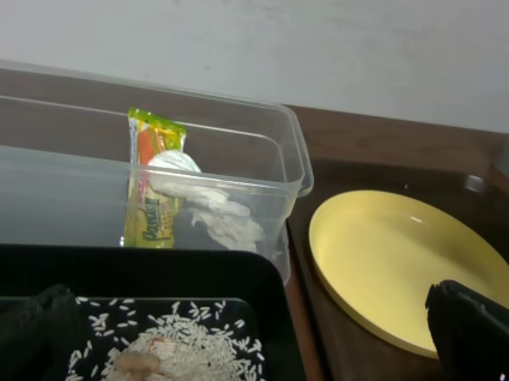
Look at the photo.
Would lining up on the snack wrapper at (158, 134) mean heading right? no
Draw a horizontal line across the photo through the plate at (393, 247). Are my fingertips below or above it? below
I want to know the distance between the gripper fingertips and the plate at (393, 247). 12.1 in
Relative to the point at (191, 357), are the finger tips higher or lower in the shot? higher
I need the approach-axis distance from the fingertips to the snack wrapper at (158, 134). 9.8 in
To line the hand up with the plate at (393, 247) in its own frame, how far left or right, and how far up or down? right 5.3 in; down 6.3 in
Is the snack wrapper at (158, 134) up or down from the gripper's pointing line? down
